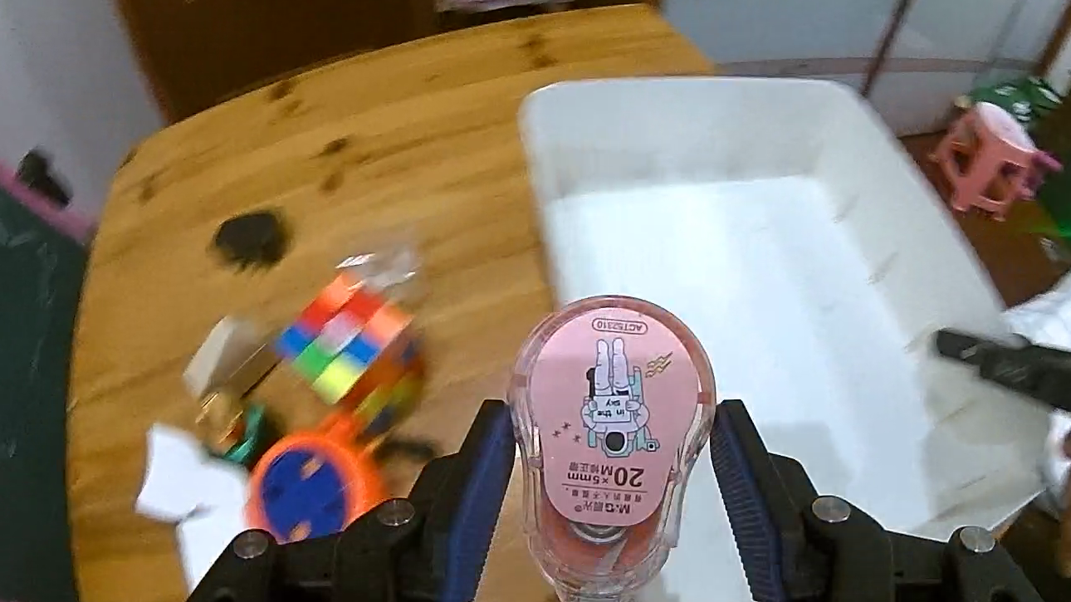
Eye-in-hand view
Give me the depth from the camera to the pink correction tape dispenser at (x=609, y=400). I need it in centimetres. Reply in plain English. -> From the viewpoint of this photo, the pink correction tape dispenser at (x=609, y=400) is 11.0 centimetres away.
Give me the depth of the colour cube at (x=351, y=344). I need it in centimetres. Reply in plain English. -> From the viewpoint of this photo, the colour cube at (x=351, y=344) is 23.2 centimetres away.
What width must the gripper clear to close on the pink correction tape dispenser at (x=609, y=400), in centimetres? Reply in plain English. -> In reality, the pink correction tape dispenser at (x=609, y=400) is 3.9 centimetres wide.
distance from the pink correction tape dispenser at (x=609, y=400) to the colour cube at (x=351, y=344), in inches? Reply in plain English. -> In the real scene, the pink correction tape dispenser at (x=609, y=400) and the colour cube at (x=351, y=344) are separated by 7.0 inches, point to point.
